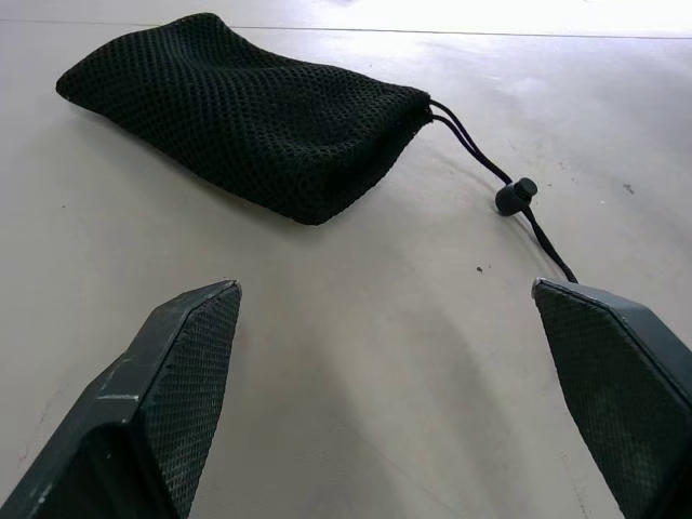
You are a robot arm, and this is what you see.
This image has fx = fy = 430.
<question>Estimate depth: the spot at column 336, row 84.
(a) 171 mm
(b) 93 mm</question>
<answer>a</answer>
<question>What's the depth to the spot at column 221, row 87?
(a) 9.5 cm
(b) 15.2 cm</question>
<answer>b</answer>
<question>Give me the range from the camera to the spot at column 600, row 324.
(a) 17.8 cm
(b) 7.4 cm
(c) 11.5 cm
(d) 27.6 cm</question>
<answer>b</answer>
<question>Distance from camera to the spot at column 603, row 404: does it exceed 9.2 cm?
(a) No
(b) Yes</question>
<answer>a</answer>
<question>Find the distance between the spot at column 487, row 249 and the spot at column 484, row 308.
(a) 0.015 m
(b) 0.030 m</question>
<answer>b</answer>
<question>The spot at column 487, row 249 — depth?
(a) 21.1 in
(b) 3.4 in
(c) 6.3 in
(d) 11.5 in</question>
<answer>c</answer>
